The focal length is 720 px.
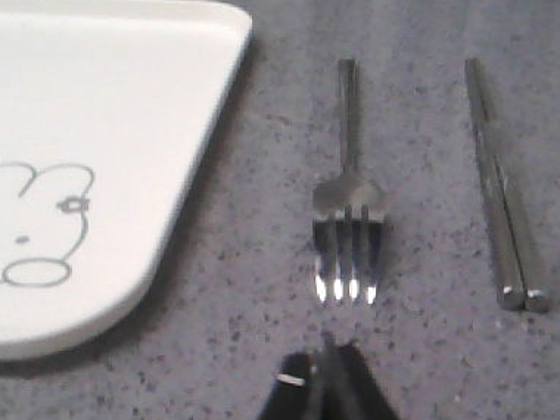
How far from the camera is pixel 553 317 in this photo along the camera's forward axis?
0.210 meters

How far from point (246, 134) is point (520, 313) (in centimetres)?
14.2

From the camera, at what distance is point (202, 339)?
0.673ft

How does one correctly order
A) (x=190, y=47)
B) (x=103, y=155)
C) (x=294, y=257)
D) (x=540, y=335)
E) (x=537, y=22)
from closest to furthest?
(x=540, y=335) → (x=294, y=257) → (x=103, y=155) → (x=190, y=47) → (x=537, y=22)

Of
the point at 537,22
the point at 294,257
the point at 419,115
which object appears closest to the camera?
the point at 294,257

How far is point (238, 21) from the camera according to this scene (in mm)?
392

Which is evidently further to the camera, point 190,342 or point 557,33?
point 557,33

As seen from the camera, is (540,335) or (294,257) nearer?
(540,335)

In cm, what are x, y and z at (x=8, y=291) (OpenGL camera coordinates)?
(-8.1, -2.4, -22.3)

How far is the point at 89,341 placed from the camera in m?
0.206

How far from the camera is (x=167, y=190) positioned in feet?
0.880

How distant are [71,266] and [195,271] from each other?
0.127ft

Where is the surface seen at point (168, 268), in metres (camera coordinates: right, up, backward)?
(-0.035, -0.019, -0.232)

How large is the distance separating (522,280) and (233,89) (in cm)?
17.8

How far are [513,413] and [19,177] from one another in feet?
0.637

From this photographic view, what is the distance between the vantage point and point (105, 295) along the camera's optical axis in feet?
0.720

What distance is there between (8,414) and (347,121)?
183mm

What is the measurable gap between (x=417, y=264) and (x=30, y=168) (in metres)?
0.152

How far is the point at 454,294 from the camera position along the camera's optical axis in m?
0.219

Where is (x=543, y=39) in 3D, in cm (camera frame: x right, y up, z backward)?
(14.6, 9.5, -39.8)

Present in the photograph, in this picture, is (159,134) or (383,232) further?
(159,134)

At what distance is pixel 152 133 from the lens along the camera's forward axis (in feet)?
1.005

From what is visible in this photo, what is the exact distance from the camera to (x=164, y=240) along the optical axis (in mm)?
226
